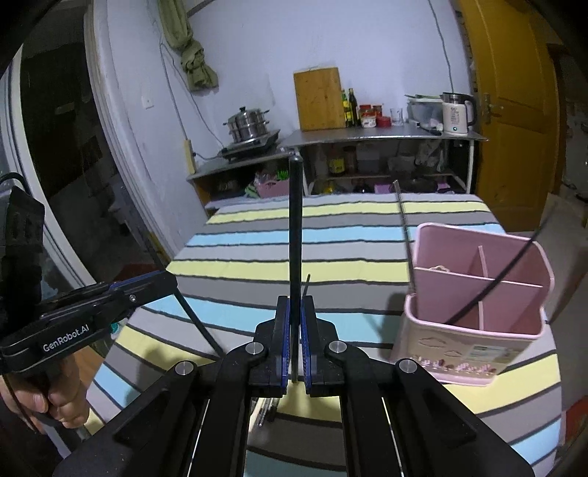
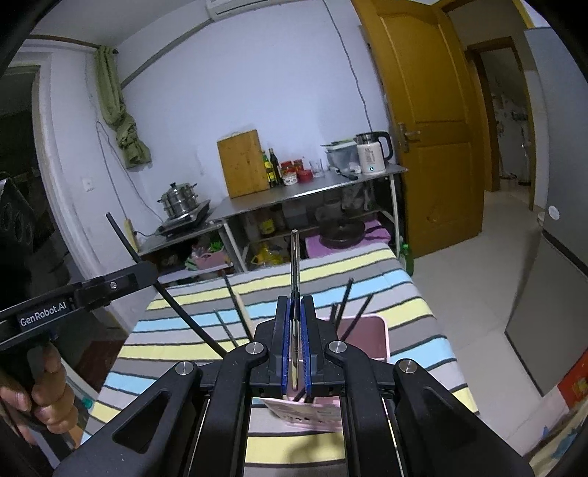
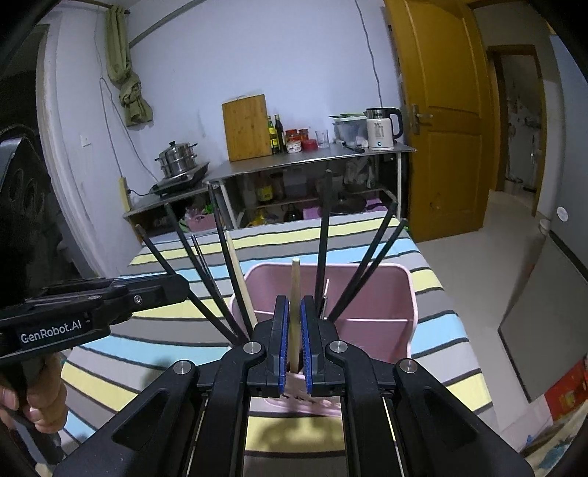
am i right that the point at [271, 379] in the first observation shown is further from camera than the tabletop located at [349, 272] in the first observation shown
No.
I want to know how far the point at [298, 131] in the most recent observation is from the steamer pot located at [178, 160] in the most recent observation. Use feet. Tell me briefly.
It's about 2.6 feet.
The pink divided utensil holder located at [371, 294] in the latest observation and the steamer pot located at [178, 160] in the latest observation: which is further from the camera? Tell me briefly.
The steamer pot is further away.
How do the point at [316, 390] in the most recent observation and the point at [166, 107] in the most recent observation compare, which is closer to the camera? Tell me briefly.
The nearer one is the point at [316, 390] in the most recent observation.
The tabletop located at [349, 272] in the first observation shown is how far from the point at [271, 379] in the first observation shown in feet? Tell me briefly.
Close to 1.0 feet.
